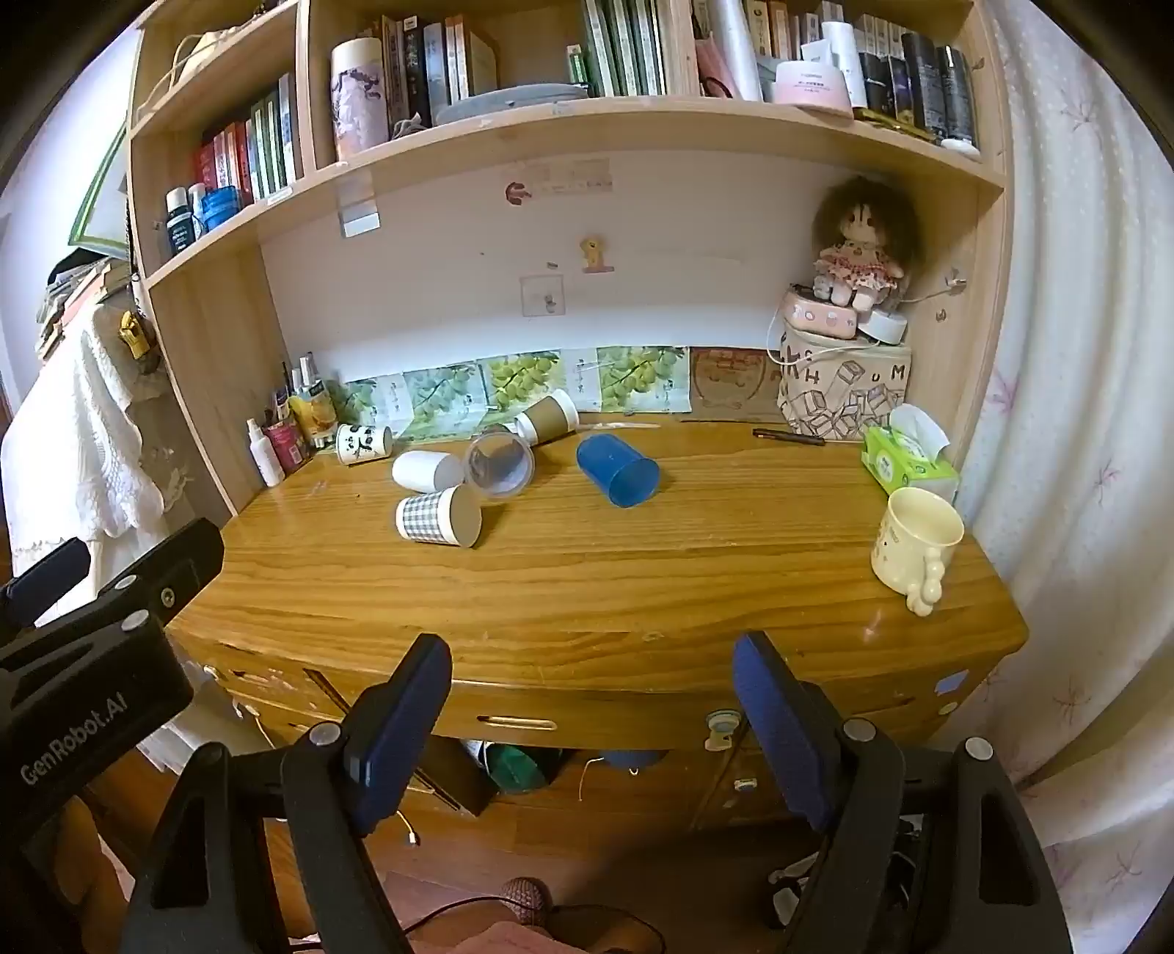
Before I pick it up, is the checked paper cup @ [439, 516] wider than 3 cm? Yes
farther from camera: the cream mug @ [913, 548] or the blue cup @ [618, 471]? The blue cup
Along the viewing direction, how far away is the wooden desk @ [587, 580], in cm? 45.0 cm
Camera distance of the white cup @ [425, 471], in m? 0.555 m
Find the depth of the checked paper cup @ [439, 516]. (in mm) 463 mm
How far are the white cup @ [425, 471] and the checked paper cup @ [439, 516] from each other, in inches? 4.8 in
